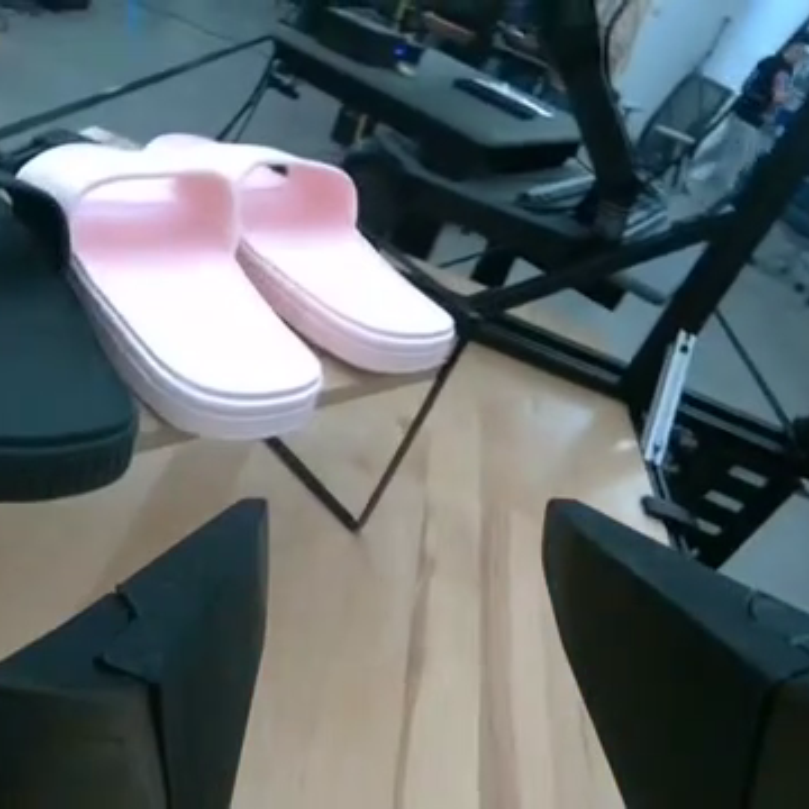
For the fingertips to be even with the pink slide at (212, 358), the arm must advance 19.9 cm.
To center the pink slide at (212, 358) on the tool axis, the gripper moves 6.8 cm to the left and 2.8 cm down.
